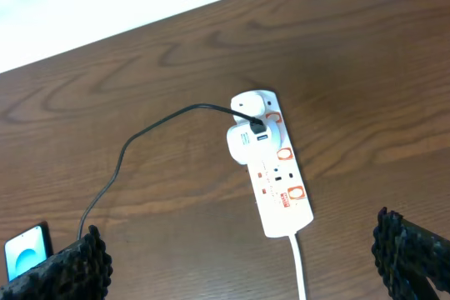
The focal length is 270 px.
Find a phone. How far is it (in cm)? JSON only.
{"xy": [27, 248], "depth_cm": 41.9}
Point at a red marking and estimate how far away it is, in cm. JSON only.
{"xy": [282, 195], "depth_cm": 34.8}
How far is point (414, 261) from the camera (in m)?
0.072
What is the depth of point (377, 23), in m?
0.415
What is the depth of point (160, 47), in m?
0.486
